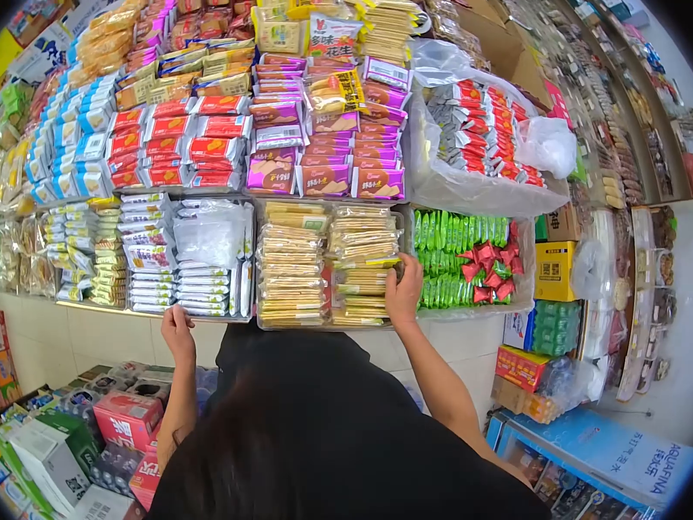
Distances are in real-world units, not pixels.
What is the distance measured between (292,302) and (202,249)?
195mm

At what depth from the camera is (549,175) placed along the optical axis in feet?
1.786

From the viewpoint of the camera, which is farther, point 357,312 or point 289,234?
point 357,312

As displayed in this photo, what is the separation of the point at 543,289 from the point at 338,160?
60.51 inches

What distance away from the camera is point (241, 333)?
19.03 inches

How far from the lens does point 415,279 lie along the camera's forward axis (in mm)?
509

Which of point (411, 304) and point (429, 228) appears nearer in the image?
point (411, 304)

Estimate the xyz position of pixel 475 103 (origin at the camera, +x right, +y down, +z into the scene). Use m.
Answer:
(0.312, -0.378, 0.505)

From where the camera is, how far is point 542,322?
129.4 cm

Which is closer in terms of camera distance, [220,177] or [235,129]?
[235,129]

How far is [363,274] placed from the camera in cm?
54.6

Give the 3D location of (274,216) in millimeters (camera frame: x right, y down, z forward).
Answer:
(-129, -78, 460)

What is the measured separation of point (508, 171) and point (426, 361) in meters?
0.473

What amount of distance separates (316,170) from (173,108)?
27.3 cm

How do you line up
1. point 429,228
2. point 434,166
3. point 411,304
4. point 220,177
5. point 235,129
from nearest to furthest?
1. point 235,129
2. point 220,177
3. point 434,166
4. point 411,304
5. point 429,228

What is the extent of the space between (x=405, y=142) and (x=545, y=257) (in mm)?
1338

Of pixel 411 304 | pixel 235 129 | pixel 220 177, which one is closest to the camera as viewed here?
pixel 235 129

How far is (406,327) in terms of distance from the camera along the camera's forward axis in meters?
0.478

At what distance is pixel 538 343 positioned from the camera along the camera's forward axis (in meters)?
1.284

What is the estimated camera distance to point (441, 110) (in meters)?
0.565

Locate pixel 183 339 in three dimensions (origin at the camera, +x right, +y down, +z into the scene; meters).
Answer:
(-0.302, 0.146, 0.412)

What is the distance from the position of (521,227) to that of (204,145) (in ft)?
2.749

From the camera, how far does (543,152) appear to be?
459 millimetres
